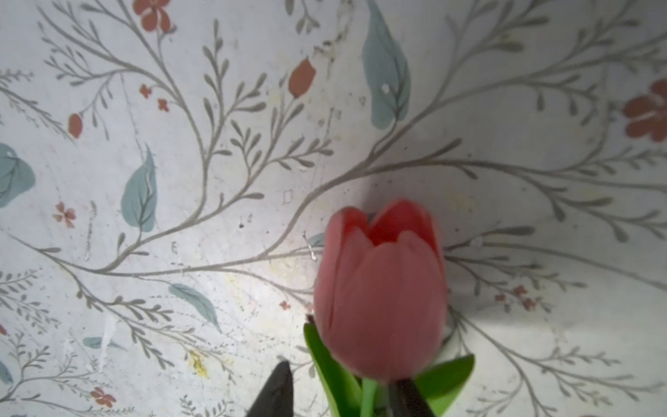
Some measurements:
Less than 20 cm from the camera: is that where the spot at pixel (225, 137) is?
yes
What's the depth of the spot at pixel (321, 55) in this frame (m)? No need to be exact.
0.08 m
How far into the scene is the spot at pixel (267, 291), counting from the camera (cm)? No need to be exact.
11 cm
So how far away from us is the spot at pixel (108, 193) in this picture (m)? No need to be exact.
0.11 m
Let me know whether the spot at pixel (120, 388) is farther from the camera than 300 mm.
no
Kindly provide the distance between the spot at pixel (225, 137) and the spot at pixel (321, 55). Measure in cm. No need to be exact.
4 cm
